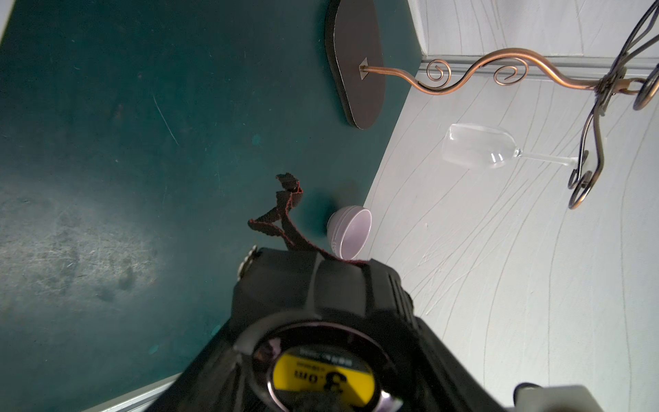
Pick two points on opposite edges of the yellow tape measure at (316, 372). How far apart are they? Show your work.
Actual span ≈ 3.1 cm
Opposite edges: (275, 364), (375, 385)
Span in the image = √((375 - 275)² + (385 - 364)²) = 102 px
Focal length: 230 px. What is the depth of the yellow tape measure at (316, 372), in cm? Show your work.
Distance = focal length · actual span / span in the image = 230 · 3.1 / 102 = 7.0 cm
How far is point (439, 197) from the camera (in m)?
0.561
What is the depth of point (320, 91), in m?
0.363
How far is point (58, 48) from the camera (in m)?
0.163
